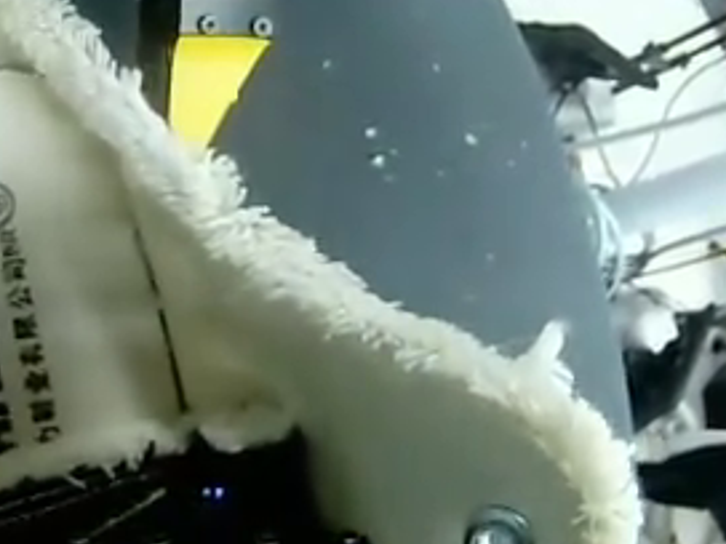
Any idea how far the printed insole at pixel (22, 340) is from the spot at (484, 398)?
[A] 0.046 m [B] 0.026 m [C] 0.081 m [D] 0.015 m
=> [C] 0.081 m
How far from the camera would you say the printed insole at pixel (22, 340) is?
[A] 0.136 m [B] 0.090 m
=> [B] 0.090 m
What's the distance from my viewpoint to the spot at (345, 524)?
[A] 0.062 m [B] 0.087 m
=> [B] 0.087 m
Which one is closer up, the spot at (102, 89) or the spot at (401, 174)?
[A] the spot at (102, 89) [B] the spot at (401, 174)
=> [A] the spot at (102, 89)
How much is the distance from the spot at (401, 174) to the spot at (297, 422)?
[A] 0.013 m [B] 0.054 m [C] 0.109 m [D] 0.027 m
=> [C] 0.109 m
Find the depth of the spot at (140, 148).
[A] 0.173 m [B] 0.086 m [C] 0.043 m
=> [B] 0.086 m
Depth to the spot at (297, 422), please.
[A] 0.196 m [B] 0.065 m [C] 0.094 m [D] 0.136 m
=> [C] 0.094 m
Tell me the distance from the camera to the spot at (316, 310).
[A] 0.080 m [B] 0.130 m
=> [A] 0.080 m
